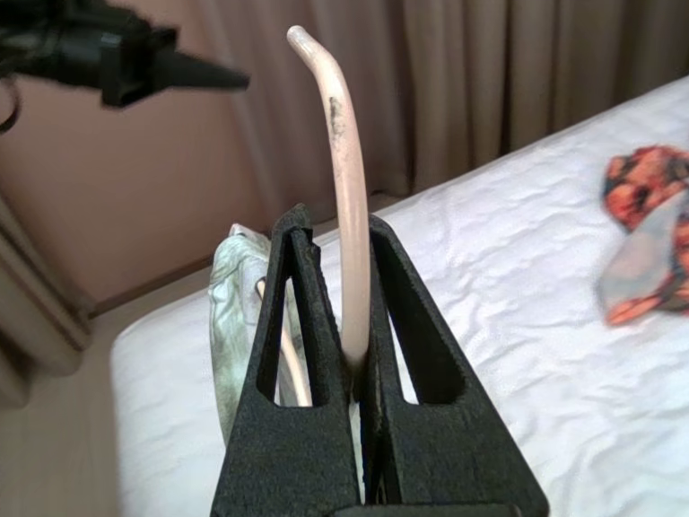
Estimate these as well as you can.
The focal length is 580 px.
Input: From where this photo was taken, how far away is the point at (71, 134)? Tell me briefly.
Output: Depth: 1.61 m.
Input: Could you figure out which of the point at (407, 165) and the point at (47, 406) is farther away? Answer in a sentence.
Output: The more distant is the point at (407, 165).
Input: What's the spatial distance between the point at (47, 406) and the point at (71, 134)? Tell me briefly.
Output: Roughly 0.87 m.
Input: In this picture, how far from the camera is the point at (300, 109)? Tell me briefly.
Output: 1.89 m from the camera.
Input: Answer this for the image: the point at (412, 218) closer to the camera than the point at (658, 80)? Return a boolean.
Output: true
